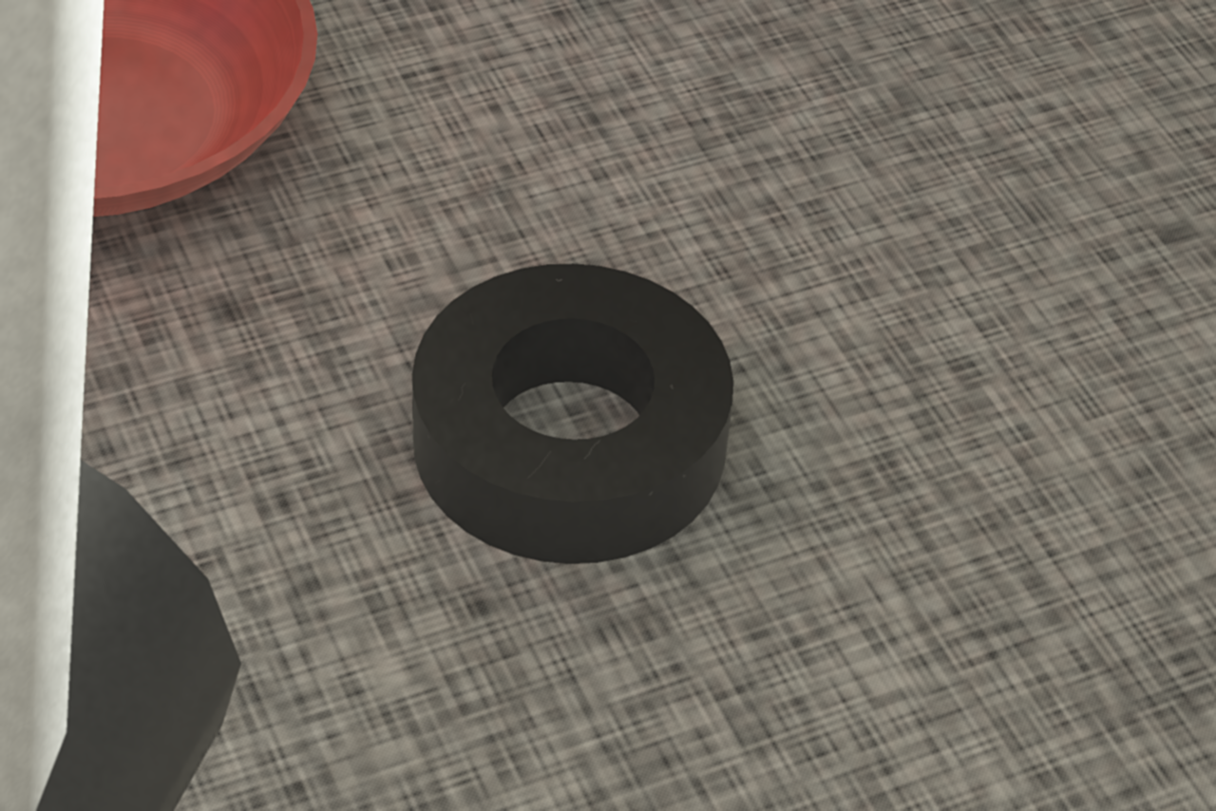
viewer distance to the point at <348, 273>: 55.2 cm
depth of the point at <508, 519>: 49.6 cm
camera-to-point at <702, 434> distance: 50.1 cm
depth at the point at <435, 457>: 50.0 cm
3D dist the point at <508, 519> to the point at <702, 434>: 4.1 cm
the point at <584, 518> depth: 49.2 cm
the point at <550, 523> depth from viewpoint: 49.3 cm
